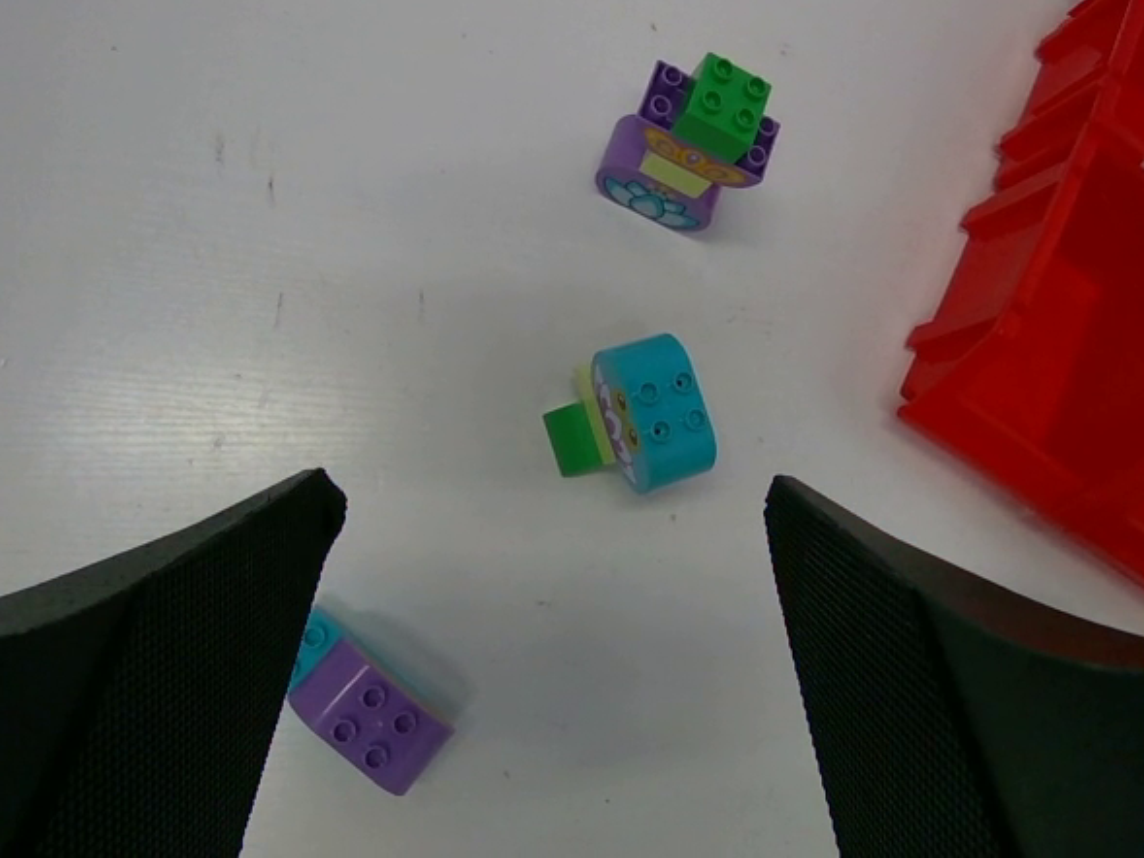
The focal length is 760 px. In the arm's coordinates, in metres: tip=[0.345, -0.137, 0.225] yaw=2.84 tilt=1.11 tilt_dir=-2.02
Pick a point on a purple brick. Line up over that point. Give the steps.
Purple brick: pixel (348, 697)
Where the gripper would land: (438, 524)
Offset right in the image ~ -0.036 m
Offset up in the image ~ -0.069 m
Image right, in the arm's axes = (cos(yaw), sin(yaw)) = (cos(2.84), sin(2.84)) = (-0.955, 0.297)
Image up, in the arm's axes = (-sin(yaw), cos(yaw)) = (-0.297, -0.955)
Move = offset right * image right + offset up * image up = -0.036 * (-0.955, 0.297) + (-0.069) * (-0.297, -0.955) = (0.055, 0.055) m
New position = tip + move = (0.345, -0.137) + (0.055, 0.055) = (0.400, -0.082) m
Distance to move = sqrt(0.055**2 + 0.055**2) = 0.078 m
Lined up before the move (within 0.02 m)? 0.078 >= 0.02, so no
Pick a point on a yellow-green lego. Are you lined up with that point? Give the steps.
Yellow-green lego: pixel (719, 121)
Where the gripper would land: (438, 524)
Offset right in the image ~ 0.096 m
Offset up in the image ~ 0.162 m
Image right, in the arm's axes = (cos(yaw), sin(yaw)) = (cos(2.84), sin(2.84)) = (-0.955, 0.297)
Image up, in the arm's axes = (-sin(yaw), cos(yaw)) = (-0.297, -0.955)
Move = offset right * image right + offset up * image up = 0.096 * (-0.955, 0.297) + 0.162 * (-0.297, -0.955) = (-0.140, -0.126) m
New position = tip + move = (0.345, -0.137) + (-0.140, -0.126) = (0.205, -0.263) m
Distance to move = sqrt((-0.140)**2 + (-0.126)**2) = 0.188 m
Lined up (within 0.02 m)? 0.188 >= 0.02, so no
